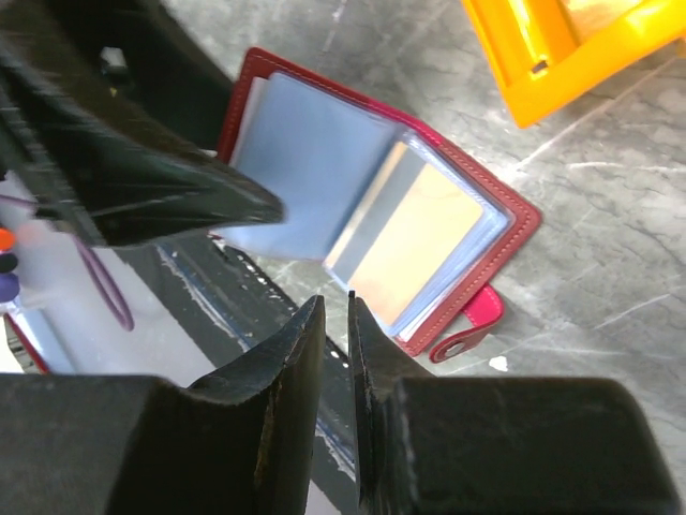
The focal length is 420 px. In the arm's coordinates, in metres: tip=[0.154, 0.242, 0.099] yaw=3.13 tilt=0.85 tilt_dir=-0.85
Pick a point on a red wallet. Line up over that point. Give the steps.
Red wallet: at (473, 297)
Where the gripper would land: (439, 256)
Offset right in the image: about 0.016 m
Offset up in the image: about -0.021 m
Image right, in the arm's axes = (cos(yaw), sin(yaw)) = (cos(3.13), sin(3.13)) = (-1.000, 0.012)
Image up, in the arm's axes = (-sin(yaw), cos(yaw)) = (-0.012, -1.000)
Move = offset right * image right + offset up * image up = 0.016 * (-1.000, 0.012) + (-0.021) * (-0.012, -1.000) = (-0.016, 0.021) m
Target = tip + move = (0.154, 0.242) + (-0.016, 0.021) = (0.138, 0.263) m
Length of the move = sqrt((-0.016)^2 + 0.021^2) = 0.026 m
Lined up already (within 0.02 m)? 0.026 >= 0.02, so no
